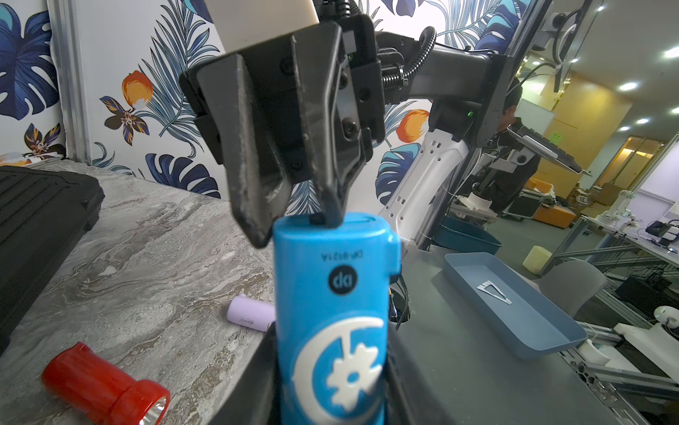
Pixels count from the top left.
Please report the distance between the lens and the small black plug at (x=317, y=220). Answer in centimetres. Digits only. 7.1
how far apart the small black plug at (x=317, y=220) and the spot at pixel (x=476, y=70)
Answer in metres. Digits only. 0.335
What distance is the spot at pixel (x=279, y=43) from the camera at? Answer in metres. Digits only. 0.106
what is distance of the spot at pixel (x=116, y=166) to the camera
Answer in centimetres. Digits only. 68.7
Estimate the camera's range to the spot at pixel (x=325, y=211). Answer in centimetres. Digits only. 6.8
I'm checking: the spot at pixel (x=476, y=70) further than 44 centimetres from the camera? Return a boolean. false
